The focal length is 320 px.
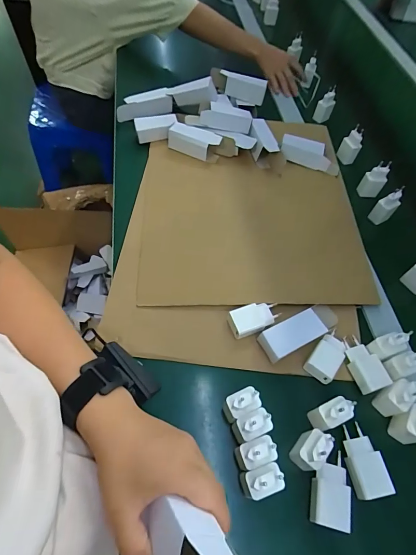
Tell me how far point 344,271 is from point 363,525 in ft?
1.307

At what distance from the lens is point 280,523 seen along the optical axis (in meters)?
0.384

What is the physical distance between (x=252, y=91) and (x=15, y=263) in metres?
0.654

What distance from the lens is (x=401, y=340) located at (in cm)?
43.2

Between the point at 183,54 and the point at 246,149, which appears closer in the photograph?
the point at 246,149

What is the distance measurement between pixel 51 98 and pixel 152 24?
0.557 meters

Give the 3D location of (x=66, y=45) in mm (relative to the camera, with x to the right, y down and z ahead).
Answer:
(-418, -687, 949)

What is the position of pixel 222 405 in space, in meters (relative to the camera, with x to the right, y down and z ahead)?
(0.019, 0.172, 0.432)

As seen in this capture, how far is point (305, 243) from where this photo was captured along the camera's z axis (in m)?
0.641

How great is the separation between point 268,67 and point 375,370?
0.812m

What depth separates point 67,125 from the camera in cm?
112.4

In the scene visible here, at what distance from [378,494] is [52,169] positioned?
1653mm

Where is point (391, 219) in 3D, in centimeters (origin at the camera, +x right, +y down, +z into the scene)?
(36.5, -11.6, 63.9)

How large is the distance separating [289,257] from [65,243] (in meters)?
0.710

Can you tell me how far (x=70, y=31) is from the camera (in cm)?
90.4

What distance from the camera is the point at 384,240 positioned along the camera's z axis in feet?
2.126

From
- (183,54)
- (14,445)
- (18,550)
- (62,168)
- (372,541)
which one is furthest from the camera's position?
(62,168)

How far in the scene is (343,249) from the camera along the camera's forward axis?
24.47 inches

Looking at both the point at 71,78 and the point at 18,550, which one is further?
the point at 71,78

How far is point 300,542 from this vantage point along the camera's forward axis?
377 mm

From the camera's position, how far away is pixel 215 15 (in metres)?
0.759

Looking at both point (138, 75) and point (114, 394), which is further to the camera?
point (138, 75)

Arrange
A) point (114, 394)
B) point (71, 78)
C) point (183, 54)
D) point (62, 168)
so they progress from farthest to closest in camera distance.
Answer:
point (62, 168)
point (71, 78)
point (183, 54)
point (114, 394)
